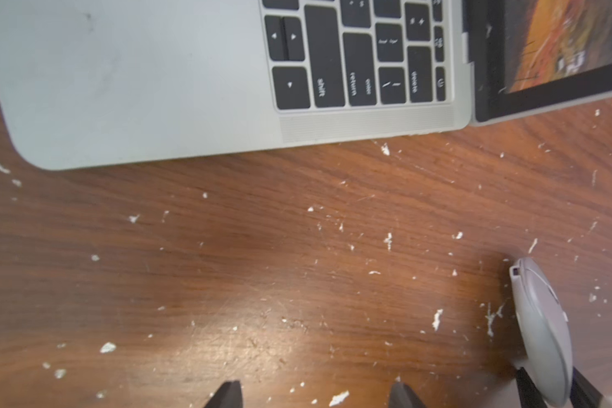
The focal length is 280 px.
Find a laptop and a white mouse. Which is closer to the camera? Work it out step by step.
Laptop: pixel (148, 60), depth ≈ 11.2 cm
White mouse: pixel (542, 319), depth ≈ 19.8 cm
Depths: 11.2 < 19.8
Answer: laptop
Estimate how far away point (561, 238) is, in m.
0.276
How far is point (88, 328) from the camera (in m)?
0.116
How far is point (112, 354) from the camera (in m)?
0.121
